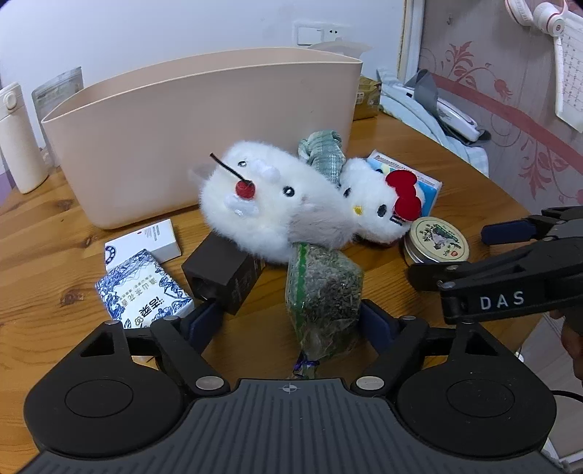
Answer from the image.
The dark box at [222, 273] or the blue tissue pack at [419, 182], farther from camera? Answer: the blue tissue pack
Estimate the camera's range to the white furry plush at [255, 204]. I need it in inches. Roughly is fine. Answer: about 6 inches
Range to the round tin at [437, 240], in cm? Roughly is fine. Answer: about 18 centimeters
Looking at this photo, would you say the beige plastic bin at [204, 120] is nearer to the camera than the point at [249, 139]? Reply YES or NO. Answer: YES
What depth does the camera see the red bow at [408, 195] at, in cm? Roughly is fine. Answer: about 17 centimeters
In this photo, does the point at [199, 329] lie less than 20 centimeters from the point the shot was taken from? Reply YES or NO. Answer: YES
